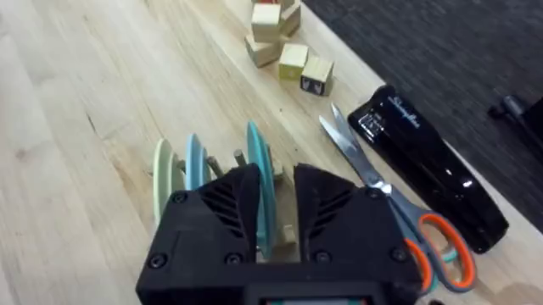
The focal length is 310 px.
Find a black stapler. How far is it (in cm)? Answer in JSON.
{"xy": [433, 165], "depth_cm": 28.3}
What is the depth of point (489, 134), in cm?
127.0
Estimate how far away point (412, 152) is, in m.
0.294
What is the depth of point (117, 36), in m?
0.427
